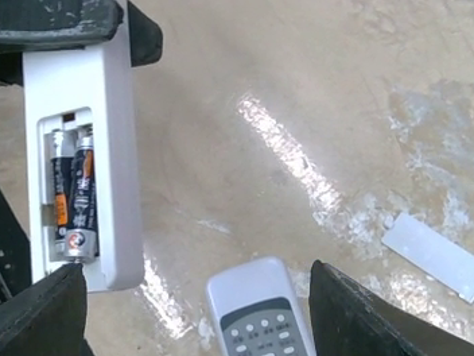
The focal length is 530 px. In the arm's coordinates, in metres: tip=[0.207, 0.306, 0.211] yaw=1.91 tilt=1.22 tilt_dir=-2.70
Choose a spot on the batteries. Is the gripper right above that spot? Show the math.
Batteries: pixel (72, 192)
Spot straight below the gripper: (281, 334)
Offset right in the image ~ -0.046 m
Offset up in the image ~ 0.032 m
Image right, in the arm's axes = (cos(yaw), sin(yaw)) = (cos(1.91), sin(1.91)) = (-0.333, 0.943)
Image up, in the arm's axes = (-sin(yaw), cos(yaw)) = (-0.943, -0.333)
Move = offset right * image right + offset up * image up = -0.046 * (-0.333, 0.943) + 0.032 * (-0.943, -0.333) = (-0.015, -0.054) m
Target = tip + move = (0.207, 0.306) + (-0.015, -0.054) = (0.192, 0.252) m
Distance to move = sqrt((-0.015)**2 + (-0.054)**2) = 0.056 m
Lined up (within 0.02 m)? 0.056 >= 0.02, so no
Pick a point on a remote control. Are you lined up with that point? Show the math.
Remote control: pixel (80, 149)
Spot straight below the gripper: (281, 334)
Offset right in the image ~ -0.043 m
Offset up in the image ~ 0.047 m
Image right, in the arm's axes = (cos(yaw), sin(yaw)) = (cos(1.91), sin(1.91)) = (-0.333, 0.943)
Image up, in the arm's axes = (-sin(yaw), cos(yaw)) = (-0.943, -0.333)
Move = offset right * image right + offset up * image up = -0.043 * (-0.333, 0.943) + 0.047 * (-0.943, -0.333) = (-0.030, -0.056) m
Target = tip + move = (0.207, 0.306) + (-0.030, -0.056) = (0.177, 0.250) m
Distance to move = sqrt((-0.030)**2 + (-0.056)**2) = 0.064 m
Lined up (within 0.02 m)? 0.064 >= 0.02, so no
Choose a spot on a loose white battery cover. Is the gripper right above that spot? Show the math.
Loose white battery cover: pixel (441, 255)
Spot straight below the gripper: (281, 334)
Offset right in the image ~ 0.095 m
Offset up in the image ~ 0.045 m
Image right, in the arm's axes = (cos(yaw), sin(yaw)) = (cos(1.91), sin(1.91)) = (-0.333, 0.943)
Image up, in the arm's axes = (-sin(yaw), cos(yaw)) = (-0.943, -0.333)
Move = offset right * image right + offset up * image up = 0.095 * (-0.333, 0.943) + 0.045 * (-0.943, -0.333) = (-0.074, 0.075) m
Target = tip + move = (0.207, 0.306) + (-0.074, 0.075) = (0.133, 0.381) m
Distance to move = sqrt((-0.074)**2 + 0.075**2) = 0.105 m
Lined up (within 0.02 m)? 0.105 >= 0.02, so no
